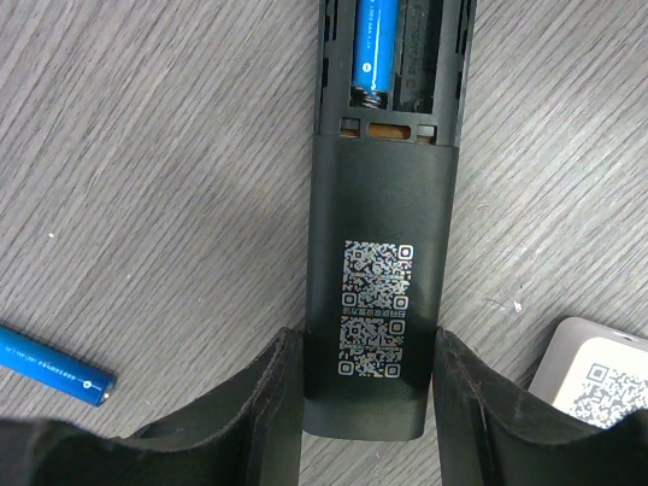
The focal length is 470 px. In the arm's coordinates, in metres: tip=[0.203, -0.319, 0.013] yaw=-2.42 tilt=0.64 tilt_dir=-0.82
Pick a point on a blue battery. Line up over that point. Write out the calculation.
Blue battery: pixel (21, 353)
Spot straight below the gripper: (371, 341)
Error right in the image ~ -0.110 m
Error up in the image ~ -0.004 m
Image right, in the arm's axes = (cos(yaw), sin(yaw)) = (cos(-2.42), sin(-2.42)) = (-0.751, -0.661)
Image up, in the arm's axes = (-sin(yaw), cos(yaw)) = (0.661, -0.751)
Move = error right * image right + error up * image up = -0.110 * (-0.751, -0.661) + (-0.004) * (0.661, -0.751) = (0.080, 0.076) m
Target = tip + move = (0.203, -0.319) + (0.080, 0.076) = (0.283, -0.243) m
Distance to move = sqrt(0.080**2 + 0.076**2) = 0.110 m
Lined up to begin with (within 0.02 m)? 0.110 >= 0.02, so no
